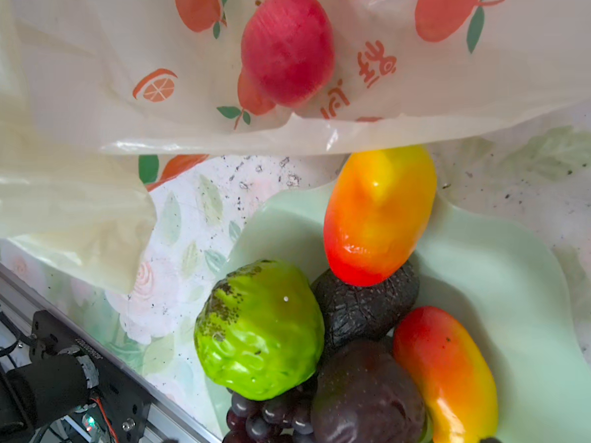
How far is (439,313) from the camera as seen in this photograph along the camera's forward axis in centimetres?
18.3

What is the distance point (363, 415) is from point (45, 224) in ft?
0.450

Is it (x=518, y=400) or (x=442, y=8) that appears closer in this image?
(x=518, y=400)

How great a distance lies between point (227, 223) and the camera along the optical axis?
0.300m

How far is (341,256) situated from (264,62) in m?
0.128

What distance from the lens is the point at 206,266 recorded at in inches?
12.29

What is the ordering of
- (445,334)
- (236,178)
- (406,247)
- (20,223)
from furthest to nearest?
(236,178) > (445,334) > (406,247) > (20,223)

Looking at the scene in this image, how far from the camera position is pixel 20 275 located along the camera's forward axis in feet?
1.507

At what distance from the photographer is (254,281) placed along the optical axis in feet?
0.546

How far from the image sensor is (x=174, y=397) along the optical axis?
0.335 m

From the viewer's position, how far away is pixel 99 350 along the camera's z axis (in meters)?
0.391

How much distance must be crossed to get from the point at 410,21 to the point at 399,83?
0.035 meters

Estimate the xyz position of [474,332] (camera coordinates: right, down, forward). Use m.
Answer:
(0.112, 0.065, 0.190)

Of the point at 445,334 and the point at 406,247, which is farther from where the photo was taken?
the point at 445,334

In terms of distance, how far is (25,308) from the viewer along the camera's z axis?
459 millimetres

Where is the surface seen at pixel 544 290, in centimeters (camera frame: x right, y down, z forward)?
(11.5, 3.0, 13.9)

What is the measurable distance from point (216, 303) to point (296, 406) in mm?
82

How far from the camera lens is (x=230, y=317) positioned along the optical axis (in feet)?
0.511

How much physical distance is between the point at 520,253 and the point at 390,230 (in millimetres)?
70

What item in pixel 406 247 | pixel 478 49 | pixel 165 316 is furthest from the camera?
pixel 165 316

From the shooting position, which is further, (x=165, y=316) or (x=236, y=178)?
(x=165, y=316)

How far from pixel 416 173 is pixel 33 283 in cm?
49.7

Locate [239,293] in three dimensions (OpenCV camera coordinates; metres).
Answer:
(-0.026, 0.034, 0.162)
